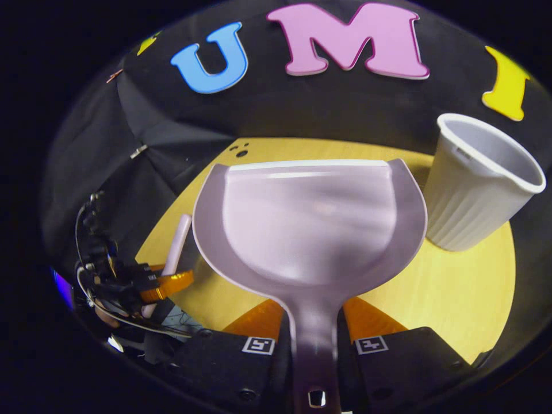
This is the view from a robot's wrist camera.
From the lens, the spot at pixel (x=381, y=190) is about 0.14 m away.
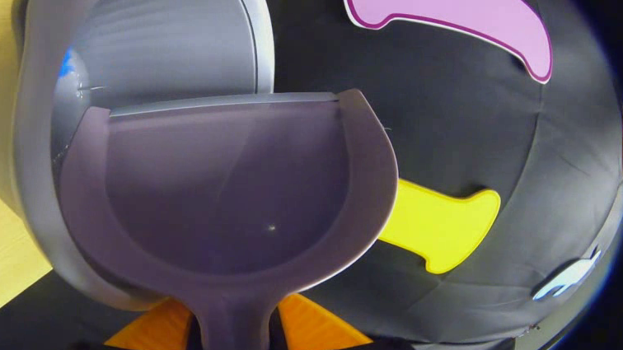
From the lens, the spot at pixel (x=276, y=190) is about 0.15 m away.
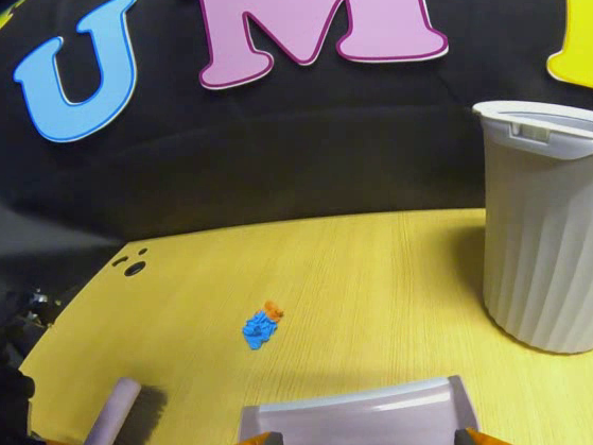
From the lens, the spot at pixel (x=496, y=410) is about 0.21 m away.
